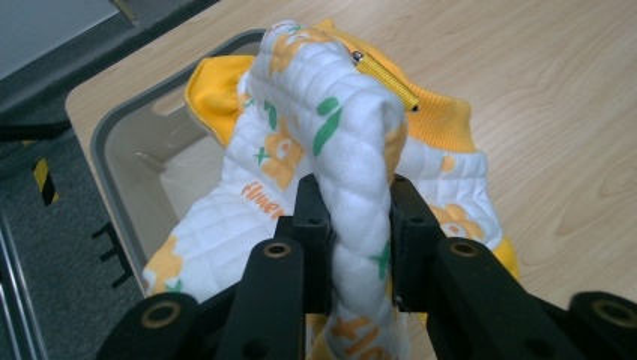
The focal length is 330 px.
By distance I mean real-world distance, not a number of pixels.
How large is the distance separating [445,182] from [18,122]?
1.54m

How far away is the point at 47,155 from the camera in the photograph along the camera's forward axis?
110.2 cm

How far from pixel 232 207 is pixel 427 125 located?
79 millimetres

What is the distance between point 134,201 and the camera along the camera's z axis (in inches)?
11.03

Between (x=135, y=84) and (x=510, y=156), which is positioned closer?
(x=510, y=156)

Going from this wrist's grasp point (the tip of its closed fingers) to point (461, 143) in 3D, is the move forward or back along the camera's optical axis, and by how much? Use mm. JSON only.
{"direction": "forward", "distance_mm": 20}

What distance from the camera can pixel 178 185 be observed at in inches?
13.71

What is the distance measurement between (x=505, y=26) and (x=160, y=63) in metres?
0.42

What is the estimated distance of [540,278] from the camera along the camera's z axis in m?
0.28

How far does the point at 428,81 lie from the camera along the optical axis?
14.10 inches

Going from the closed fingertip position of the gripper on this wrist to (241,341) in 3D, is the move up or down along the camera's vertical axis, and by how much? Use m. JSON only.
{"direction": "down", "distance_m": 0.017}

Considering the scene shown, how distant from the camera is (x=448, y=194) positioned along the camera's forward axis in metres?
0.13

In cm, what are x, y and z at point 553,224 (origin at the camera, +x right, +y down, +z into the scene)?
(21.3, 4.0, 29.3)

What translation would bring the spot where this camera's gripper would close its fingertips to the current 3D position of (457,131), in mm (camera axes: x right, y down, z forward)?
(47, -27, 18)

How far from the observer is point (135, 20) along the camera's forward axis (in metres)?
1.27

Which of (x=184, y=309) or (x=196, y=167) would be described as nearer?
(x=184, y=309)

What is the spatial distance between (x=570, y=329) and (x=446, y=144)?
0.08 metres

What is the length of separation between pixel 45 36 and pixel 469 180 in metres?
1.50

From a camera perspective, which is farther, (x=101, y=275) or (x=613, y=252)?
(x=101, y=275)

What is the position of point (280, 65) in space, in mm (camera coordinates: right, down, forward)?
(-12, -36, 102)

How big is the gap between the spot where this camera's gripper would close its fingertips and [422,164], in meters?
0.03

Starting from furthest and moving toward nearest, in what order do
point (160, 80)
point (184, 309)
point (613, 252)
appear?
1. point (160, 80)
2. point (613, 252)
3. point (184, 309)

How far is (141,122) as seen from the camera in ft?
1.00

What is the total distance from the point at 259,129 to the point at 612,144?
35.3 cm

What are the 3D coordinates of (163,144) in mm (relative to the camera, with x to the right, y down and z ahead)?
(-163, -37, 339)

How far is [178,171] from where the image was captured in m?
0.35

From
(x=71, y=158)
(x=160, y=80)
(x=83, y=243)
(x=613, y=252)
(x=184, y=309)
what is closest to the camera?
(x=184, y=309)
